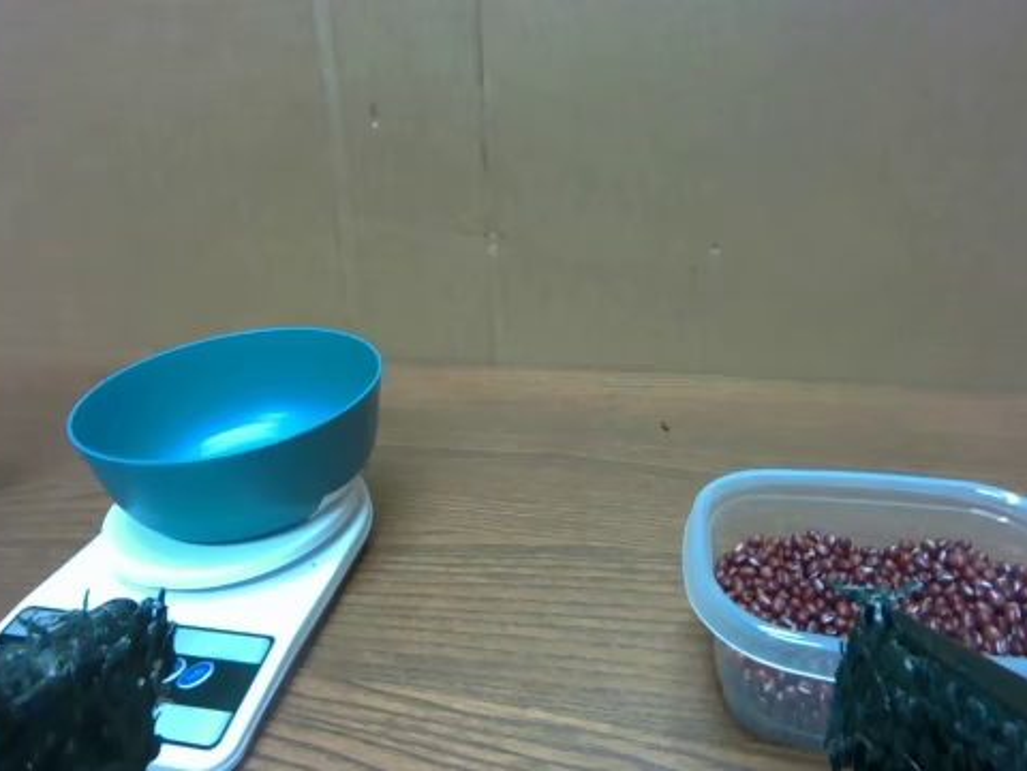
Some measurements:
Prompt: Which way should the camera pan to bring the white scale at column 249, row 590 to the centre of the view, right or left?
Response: Left.

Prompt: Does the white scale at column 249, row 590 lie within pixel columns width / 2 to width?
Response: No.

